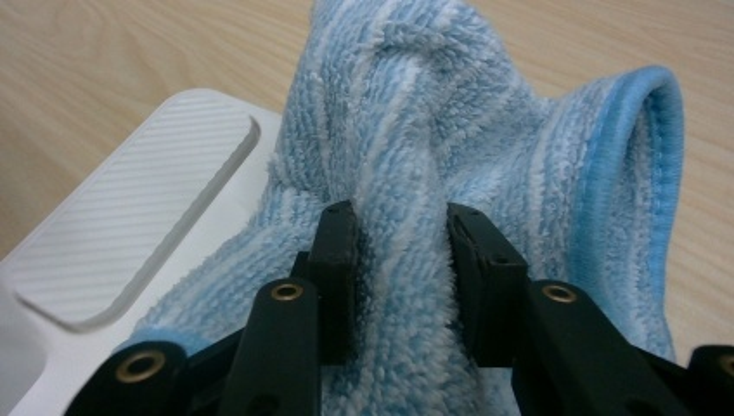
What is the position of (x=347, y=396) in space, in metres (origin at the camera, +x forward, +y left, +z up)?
(0.072, 0.004, -0.036)

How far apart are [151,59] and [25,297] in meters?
0.124

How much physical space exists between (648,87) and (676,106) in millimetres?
18

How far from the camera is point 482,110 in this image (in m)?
0.092

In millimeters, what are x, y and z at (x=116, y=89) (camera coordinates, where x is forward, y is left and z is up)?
(180, 120, 57)

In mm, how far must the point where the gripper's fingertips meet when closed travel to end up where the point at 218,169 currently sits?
83

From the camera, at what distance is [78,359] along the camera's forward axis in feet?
0.380

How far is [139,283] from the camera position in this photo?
0.129 meters

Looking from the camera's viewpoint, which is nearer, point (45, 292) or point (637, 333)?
point (637, 333)

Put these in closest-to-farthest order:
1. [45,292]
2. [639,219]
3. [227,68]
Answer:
[639,219] < [45,292] < [227,68]

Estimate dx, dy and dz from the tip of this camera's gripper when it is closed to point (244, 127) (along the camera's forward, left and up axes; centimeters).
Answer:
(5.2, 6.2, 4.2)

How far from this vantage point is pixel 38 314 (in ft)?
0.406

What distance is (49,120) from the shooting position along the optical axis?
0.557ft

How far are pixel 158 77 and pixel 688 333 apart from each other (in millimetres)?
237

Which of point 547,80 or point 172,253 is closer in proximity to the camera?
point 172,253

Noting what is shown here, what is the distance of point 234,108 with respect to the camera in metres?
0.171

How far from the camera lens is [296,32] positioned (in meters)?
0.200

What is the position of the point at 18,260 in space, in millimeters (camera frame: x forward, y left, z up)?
(134, 125, -19)

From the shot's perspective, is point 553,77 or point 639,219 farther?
point 553,77

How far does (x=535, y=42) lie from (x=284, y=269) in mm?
180

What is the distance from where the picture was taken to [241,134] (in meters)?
0.163

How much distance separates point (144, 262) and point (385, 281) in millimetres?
100

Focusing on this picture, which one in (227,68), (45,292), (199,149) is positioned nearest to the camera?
(45,292)

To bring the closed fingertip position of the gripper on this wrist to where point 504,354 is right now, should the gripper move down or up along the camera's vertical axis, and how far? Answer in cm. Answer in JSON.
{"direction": "down", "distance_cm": 2.1}

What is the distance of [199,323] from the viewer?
7.5 cm

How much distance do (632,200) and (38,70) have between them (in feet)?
0.851

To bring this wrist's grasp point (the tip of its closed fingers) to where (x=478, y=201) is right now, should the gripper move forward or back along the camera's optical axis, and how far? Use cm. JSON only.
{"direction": "back", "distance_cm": 2.0}
